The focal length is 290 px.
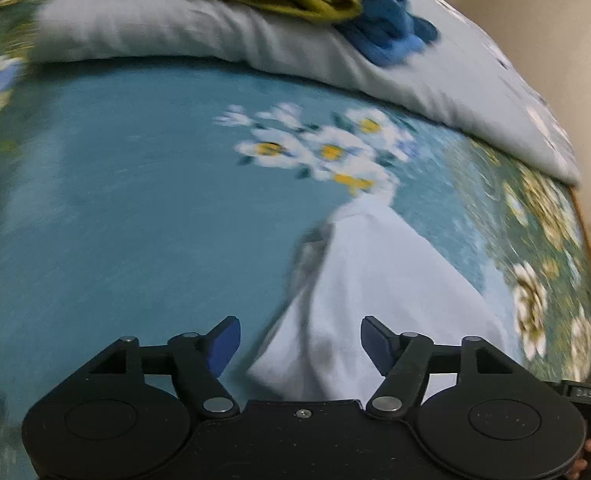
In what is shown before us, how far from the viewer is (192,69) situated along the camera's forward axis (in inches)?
9.86

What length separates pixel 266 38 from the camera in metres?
0.239

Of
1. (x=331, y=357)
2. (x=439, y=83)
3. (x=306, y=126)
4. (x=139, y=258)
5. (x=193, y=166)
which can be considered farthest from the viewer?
(x=439, y=83)

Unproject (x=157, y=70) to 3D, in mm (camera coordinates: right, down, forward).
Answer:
(-143, -175, 235)

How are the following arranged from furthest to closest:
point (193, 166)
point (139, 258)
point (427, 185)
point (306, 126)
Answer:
point (427, 185)
point (306, 126)
point (193, 166)
point (139, 258)

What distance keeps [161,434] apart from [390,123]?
0.372 m

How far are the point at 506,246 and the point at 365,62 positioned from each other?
0.327m

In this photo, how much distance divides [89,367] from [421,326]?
191 millimetres

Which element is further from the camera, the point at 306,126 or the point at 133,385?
the point at 306,126

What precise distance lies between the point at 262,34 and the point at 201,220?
198mm

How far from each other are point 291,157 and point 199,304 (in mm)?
154

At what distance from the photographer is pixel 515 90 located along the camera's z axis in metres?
0.584

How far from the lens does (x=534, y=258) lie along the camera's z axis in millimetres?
384

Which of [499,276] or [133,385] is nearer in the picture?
[133,385]

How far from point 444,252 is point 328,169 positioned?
15.7 cm

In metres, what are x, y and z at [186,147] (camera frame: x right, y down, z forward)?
(-0.092, -0.078, 0.223)

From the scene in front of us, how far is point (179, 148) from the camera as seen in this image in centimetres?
22.0

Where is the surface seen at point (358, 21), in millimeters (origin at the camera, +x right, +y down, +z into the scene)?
(71, -260, 263)

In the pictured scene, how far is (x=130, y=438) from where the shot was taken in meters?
0.043

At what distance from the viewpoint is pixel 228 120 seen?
248 millimetres

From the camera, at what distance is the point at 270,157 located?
0.822 feet

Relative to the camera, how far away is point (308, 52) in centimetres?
26.3

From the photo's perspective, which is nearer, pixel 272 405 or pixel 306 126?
pixel 272 405
